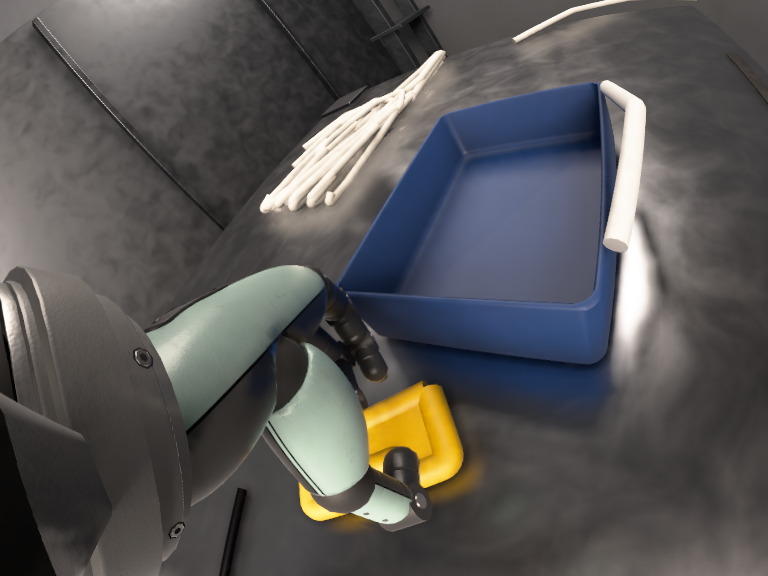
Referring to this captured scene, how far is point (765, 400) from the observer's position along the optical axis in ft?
0.29

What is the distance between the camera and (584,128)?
10.02 inches

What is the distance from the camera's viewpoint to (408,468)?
131 millimetres

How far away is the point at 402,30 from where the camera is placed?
5.287ft

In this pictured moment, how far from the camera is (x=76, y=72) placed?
23.08 inches

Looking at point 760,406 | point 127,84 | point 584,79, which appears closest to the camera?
point 760,406

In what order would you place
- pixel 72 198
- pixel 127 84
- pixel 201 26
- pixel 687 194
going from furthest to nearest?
pixel 201 26 > pixel 127 84 > pixel 72 198 > pixel 687 194

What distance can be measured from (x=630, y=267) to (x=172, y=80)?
1231 millimetres

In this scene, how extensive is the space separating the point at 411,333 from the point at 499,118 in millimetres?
217

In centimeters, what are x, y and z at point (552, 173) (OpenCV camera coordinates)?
(13.7, -9.3, 25.5)

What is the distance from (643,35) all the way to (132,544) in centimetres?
65.1

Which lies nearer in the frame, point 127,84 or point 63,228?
point 63,228

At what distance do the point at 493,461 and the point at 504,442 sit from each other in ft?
0.04

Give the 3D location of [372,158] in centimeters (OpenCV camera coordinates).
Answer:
(-1.7, -18.6, 48.6)

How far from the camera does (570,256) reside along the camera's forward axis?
7.89 inches

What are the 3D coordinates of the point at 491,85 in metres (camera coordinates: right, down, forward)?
(0.158, -0.297, 0.445)

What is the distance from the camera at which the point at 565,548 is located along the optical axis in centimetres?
11.1

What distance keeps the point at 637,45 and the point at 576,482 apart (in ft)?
1.74

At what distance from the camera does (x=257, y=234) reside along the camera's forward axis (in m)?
0.56

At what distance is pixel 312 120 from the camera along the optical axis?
126.9cm

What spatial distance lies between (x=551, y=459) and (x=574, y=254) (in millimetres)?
124

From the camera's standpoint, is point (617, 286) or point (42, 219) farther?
point (42, 219)

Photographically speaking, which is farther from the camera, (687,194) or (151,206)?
(151,206)
